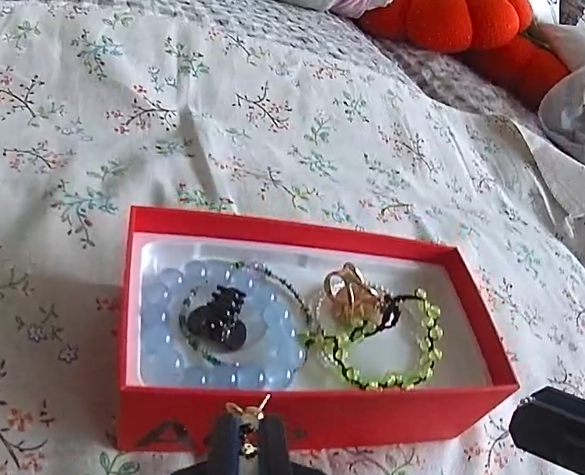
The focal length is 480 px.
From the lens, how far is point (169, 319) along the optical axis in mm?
188

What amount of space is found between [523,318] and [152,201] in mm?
294

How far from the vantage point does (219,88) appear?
1.370 feet

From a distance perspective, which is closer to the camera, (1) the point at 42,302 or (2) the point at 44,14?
(1) the point at 42,302

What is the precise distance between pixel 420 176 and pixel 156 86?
10.52 inches

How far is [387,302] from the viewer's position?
222 mm

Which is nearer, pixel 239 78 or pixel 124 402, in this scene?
pixel 124 402

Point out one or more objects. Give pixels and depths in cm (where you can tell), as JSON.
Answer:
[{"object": "black hair clip", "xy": [215, 323], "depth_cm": 18.4}, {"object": "green bead bracelet", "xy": [391, 348]}, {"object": "blue bead bracelet", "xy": [161, 318]}, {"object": "orange pumpkin plush", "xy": [461, 15], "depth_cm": 74.9}, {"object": "red box", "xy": [480, 318], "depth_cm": 23.5}, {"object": "small gold earring", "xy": [247, 415]}]

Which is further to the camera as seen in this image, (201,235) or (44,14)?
(44,14)

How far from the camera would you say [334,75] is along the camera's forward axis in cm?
48.6

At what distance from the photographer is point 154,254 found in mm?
207

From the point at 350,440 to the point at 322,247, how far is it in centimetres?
9.6

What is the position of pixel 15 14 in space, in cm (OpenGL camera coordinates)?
(-23.9, 21.3, -34.7)

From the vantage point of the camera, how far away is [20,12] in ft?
1.147

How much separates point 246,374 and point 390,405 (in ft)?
0.198

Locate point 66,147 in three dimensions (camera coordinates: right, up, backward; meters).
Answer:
(-0.161, 0.070, -0.317)

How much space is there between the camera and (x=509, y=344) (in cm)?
32.2

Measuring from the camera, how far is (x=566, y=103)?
2.251ft
